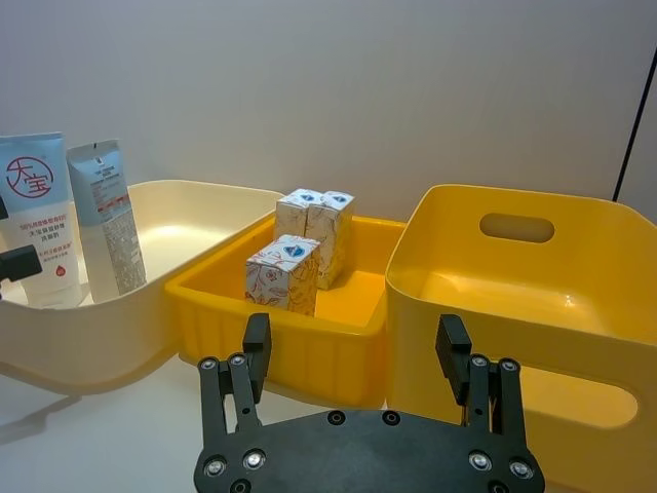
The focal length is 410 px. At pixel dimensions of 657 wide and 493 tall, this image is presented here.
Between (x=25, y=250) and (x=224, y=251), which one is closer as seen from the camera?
(x=25, y=250)

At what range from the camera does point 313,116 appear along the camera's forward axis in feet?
1.69

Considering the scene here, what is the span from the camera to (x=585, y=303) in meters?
0.44

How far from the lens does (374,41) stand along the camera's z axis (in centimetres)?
45.6

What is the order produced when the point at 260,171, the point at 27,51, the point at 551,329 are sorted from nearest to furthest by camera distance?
the point at 551,329, the point at 260,171, the point at 27,51

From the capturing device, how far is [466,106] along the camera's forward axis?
0.45 meters

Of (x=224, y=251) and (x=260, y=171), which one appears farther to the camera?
(x=260, y=171)

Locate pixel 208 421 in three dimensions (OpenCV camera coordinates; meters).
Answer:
(-0.038, 0.055, 0.127)

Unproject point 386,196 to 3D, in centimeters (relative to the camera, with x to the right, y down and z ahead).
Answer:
(7.2, -6.4, 51.8)

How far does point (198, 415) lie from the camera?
296 millimetres

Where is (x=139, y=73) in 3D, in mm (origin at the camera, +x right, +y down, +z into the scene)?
(-278, -253, 583)

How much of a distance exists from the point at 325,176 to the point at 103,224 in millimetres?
283

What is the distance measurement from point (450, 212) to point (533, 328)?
294 millimetres

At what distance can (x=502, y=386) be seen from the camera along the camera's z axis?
0.14 meters

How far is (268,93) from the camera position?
20.68 inches

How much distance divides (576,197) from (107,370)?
1.575 ft

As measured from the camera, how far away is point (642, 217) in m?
0.38

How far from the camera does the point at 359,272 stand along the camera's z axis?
1.665ft

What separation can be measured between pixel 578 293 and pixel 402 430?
425mm

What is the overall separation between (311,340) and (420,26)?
35.7cm

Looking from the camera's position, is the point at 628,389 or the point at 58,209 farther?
the point at 58,209

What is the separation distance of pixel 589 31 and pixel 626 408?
1.126 ft

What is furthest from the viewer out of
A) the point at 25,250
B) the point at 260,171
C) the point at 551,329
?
the point at 260,171
